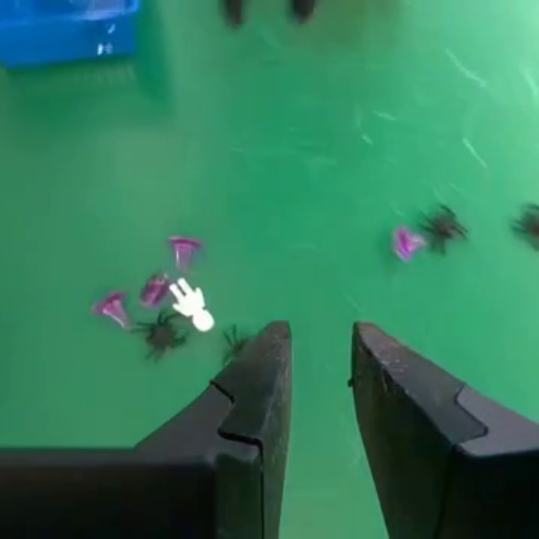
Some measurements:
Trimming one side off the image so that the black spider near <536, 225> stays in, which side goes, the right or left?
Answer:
left
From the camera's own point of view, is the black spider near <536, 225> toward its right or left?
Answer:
right
